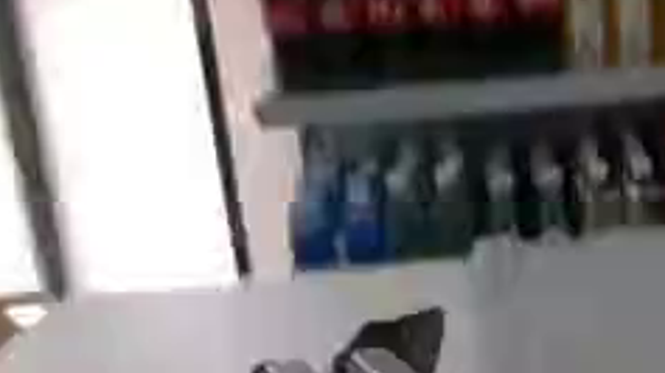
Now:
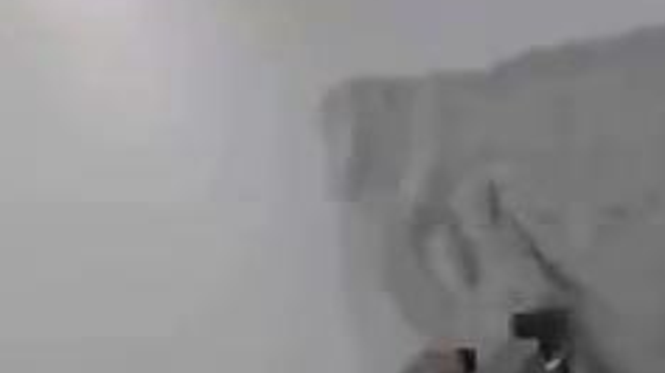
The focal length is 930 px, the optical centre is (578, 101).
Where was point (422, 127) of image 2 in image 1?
out of view
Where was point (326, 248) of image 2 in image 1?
out of view
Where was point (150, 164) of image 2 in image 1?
out of view
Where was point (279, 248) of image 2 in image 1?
out of view
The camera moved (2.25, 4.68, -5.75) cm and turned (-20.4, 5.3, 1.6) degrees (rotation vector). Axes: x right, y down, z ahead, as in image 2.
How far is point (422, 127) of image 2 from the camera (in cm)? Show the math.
In image 1: out of view, so can't triangulate
Depth ≈ 39.9 cm
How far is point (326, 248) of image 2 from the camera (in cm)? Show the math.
In image 1: out of view, so can't triangulate
Depth ≈ 34.0 cm
